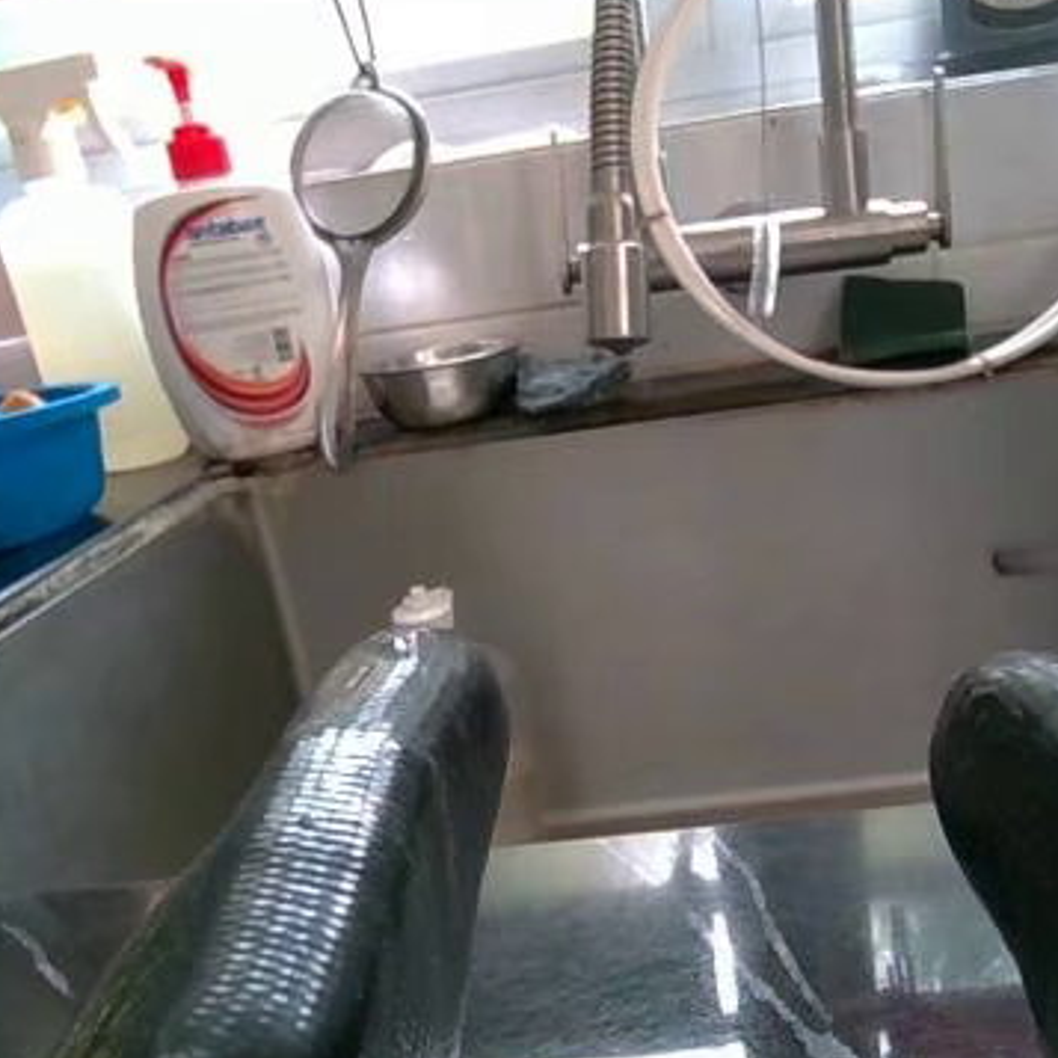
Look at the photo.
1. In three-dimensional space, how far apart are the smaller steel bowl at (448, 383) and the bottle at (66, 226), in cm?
Approx. 20.6 centimetres.
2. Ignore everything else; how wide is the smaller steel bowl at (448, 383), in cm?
Approx. 3.8 centimetres.
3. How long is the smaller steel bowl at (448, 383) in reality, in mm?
Approx. 70 millimetres.
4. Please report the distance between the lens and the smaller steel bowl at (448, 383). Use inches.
Approx. 23.3 inches.
